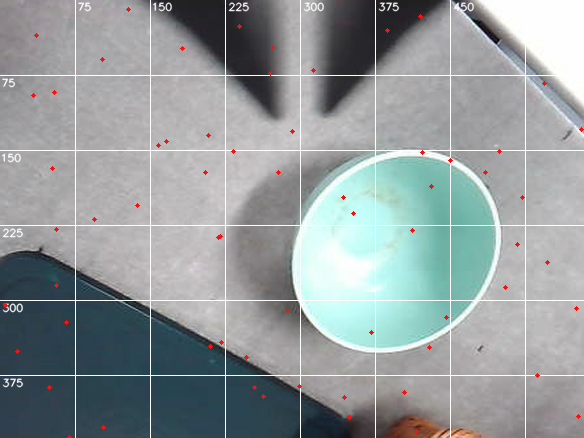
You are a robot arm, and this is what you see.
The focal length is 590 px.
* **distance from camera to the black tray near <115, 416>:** 38.0 cm
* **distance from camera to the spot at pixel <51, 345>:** 35.6 cm
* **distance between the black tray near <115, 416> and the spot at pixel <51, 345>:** 6.4 cm
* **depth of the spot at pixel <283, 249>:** 37.0 cm
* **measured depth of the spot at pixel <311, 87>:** 34.0 cm
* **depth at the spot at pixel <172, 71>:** 32.3 cm
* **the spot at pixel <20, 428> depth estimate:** 36.9 cm
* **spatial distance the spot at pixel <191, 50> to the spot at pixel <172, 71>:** 1.5 cm
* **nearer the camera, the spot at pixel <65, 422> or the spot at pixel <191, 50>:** The spot at pixel <191, 50>
